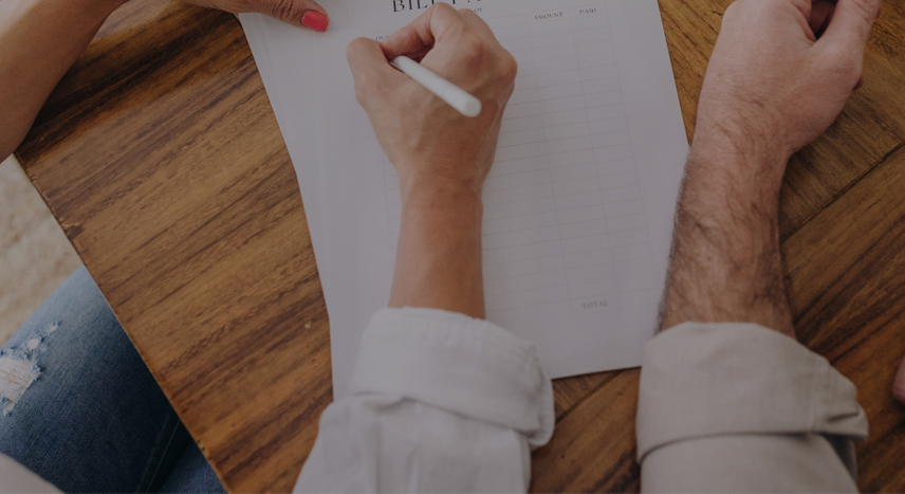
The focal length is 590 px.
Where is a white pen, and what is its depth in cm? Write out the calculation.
Pixel: (439, 87)
Opposite edges: (393, 58), (480, 112)
Size in the image = √((480 − 393)² + (112 − 58)²) = 102 px
True size ≈ 5.7 cm
Depth = focal length × true size / size in the image = 590 × 5.7 / 102 = 33.0 cm
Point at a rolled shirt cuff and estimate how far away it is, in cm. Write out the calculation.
Pixel: (740, 386)
Opposite edges: (641, 380), (856, 395)
Size in the image = √((856 − 641)² + (395 − 380)²) = 216 px
True size ≈ 11.1 cm
Depth = focal length × true size / size in the image = 590 × 11.1 / 216 = 30.3 cm
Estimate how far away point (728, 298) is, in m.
0.337
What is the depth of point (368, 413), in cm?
29.9
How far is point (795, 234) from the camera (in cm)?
36.8
